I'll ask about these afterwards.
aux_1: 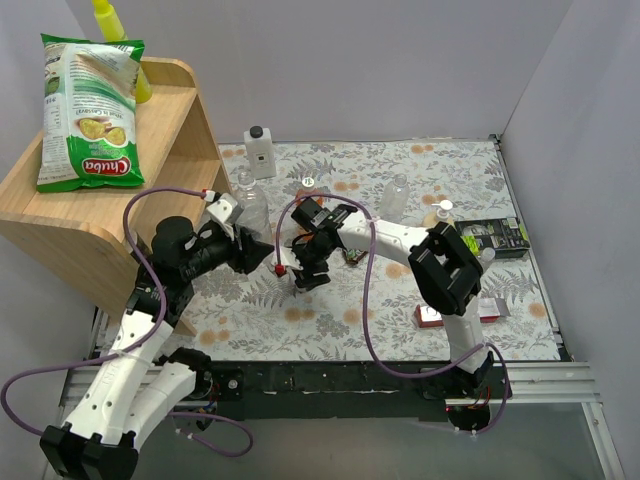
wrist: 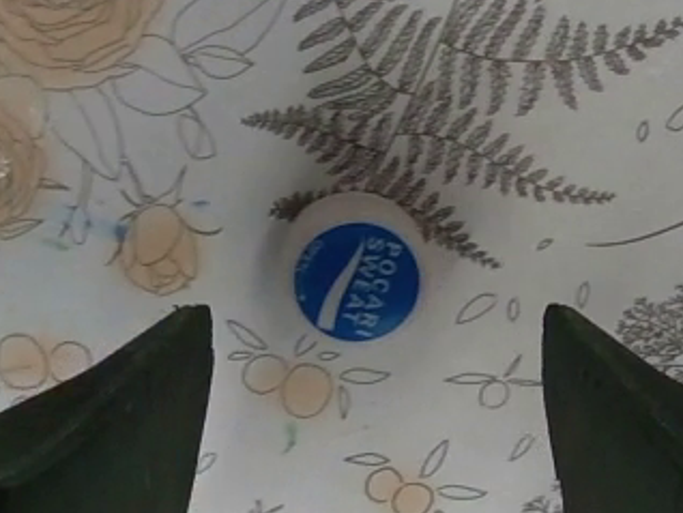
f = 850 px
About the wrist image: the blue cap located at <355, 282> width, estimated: 0.025 m
